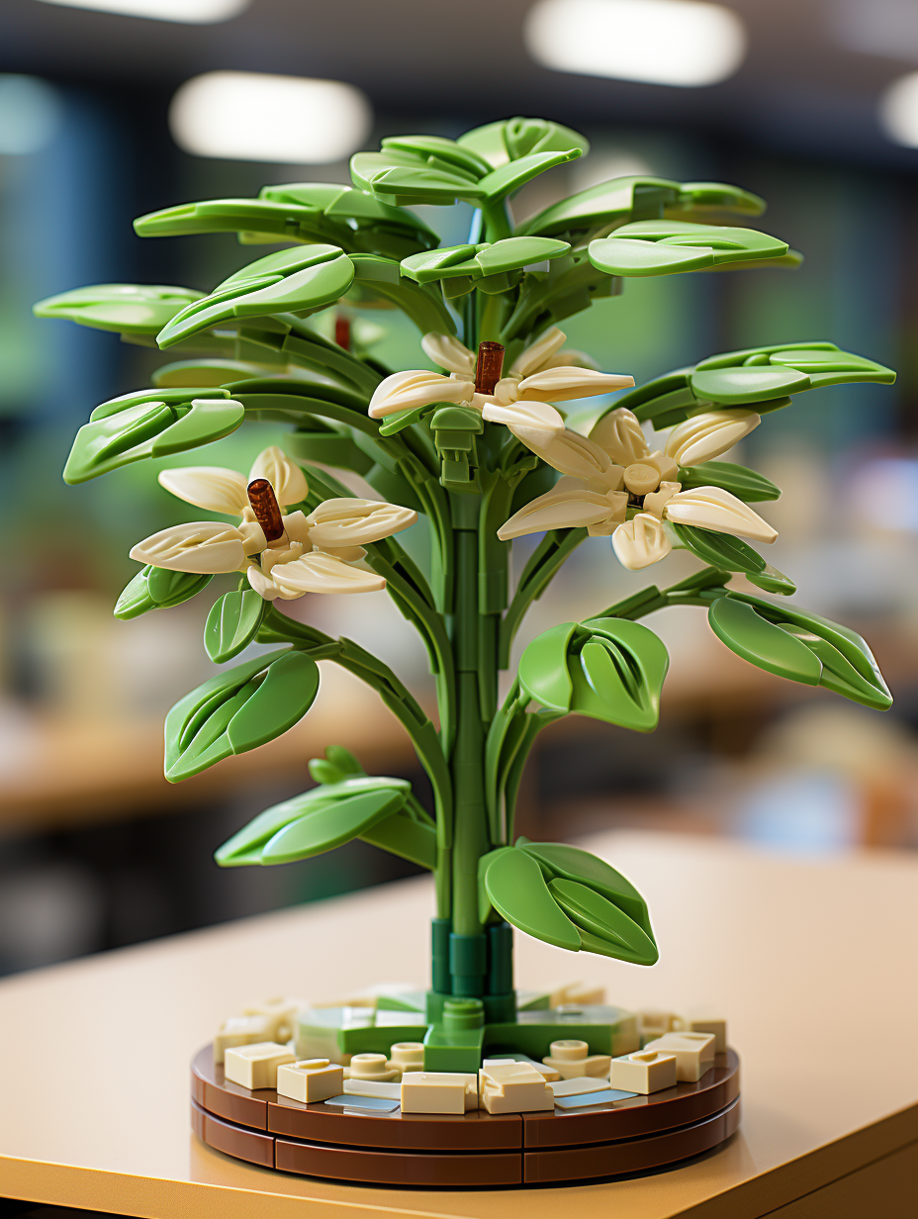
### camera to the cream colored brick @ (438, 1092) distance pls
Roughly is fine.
The camera is 48 centimeters from the cream colored brick @ (438, 1092).

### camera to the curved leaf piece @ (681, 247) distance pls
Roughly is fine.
The camera is 47 centimeters from the curved leaf piece @ (681, 247).

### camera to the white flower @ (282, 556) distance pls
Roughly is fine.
The camera is 48 centimeters from the white flower @ (282, 556).

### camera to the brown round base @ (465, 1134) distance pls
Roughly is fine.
The camera is 47 centimeters from the brown round base @ (465, 1134).

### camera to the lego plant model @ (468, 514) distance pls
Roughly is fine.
The camera is 52 centimeters from the lego plant model @ (468, 514).

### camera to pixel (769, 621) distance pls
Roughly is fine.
The camera is 49 centimeters from pixel (769, 621).

